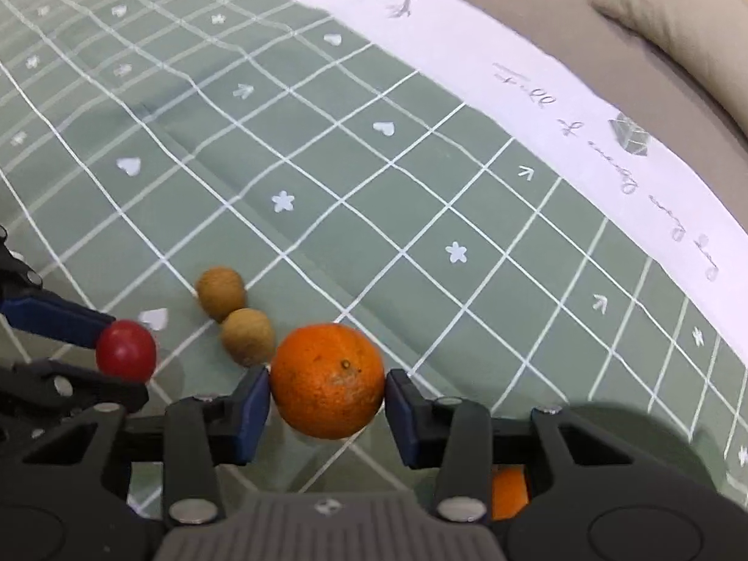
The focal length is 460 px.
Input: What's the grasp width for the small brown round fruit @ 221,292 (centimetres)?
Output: 2.5
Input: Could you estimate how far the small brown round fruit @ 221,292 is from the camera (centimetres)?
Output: 22.4
